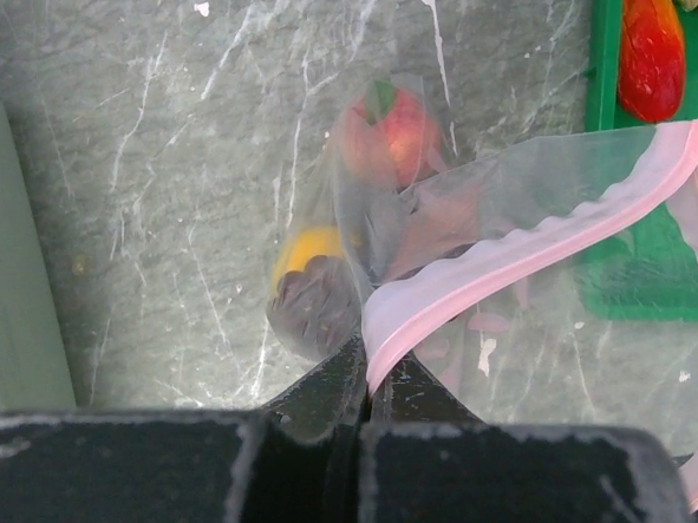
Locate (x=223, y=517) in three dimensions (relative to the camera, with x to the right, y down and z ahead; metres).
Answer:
(-0.007, 0.016, 0.032)

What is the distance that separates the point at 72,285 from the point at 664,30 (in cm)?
49.7

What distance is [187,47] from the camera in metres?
0.416

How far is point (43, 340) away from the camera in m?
0.404

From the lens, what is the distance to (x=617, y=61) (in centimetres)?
33.6

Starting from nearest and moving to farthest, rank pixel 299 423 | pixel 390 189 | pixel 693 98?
pixel 299 423, pixel 390 189, pixel 693 98

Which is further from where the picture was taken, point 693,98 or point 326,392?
point 693,98

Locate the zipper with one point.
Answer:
(555,226)

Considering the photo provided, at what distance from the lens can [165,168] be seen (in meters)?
0.426

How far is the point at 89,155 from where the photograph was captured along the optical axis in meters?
0.429

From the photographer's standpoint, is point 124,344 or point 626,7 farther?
point 124,344

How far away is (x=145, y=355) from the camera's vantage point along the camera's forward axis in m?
0.442

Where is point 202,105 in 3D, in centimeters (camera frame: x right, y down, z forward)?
(-11.5, -12.4, 41.9)

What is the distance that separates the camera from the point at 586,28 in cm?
39.4

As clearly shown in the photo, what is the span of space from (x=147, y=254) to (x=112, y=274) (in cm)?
3.3

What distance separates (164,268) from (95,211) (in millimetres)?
71

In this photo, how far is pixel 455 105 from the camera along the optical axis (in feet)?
1.330
